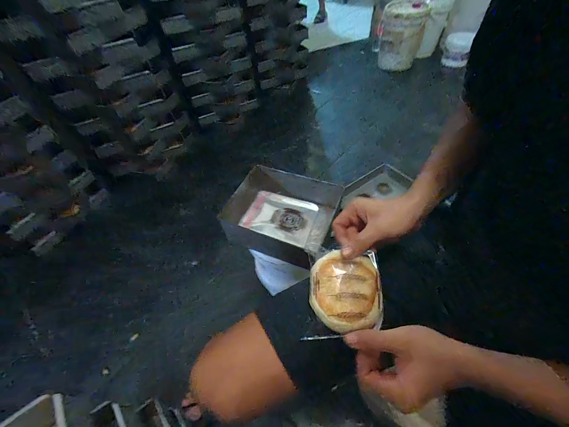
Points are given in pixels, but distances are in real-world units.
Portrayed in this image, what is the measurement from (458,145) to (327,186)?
334 millimetres

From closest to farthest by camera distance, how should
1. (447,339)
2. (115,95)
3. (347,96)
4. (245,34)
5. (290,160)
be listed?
(245,34) → (447,339) → (115,95) → (347,96) → (290,160)

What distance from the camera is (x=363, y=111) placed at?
0.521m

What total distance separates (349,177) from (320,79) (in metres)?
0.287

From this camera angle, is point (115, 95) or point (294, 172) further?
point (294, 172)

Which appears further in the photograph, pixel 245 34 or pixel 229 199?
pixel 229 199

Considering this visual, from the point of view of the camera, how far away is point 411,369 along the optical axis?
0.268 meters

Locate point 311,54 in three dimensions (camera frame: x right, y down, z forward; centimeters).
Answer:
(3.8, -22.5, 35.5)

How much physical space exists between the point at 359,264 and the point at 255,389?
204 mm

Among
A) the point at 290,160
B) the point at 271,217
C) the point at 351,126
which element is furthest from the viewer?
the point at 271,217

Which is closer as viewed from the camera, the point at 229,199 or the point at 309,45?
the point at 309,45

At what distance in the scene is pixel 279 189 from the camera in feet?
2.397

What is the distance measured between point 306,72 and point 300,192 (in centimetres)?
35.2

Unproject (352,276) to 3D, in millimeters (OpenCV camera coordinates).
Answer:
(87, 81, 322)

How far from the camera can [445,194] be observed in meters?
0.373

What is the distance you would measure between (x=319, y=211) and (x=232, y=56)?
0.471 metres

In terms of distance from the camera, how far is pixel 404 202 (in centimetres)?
35.0

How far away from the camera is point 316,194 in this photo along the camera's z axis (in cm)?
68.5

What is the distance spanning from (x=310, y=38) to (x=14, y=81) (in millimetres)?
362

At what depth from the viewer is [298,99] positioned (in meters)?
0.439

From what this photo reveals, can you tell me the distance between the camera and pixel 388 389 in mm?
269

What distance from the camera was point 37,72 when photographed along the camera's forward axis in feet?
0.960

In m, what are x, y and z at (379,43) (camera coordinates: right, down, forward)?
(0.153, -0.275, 0.406)
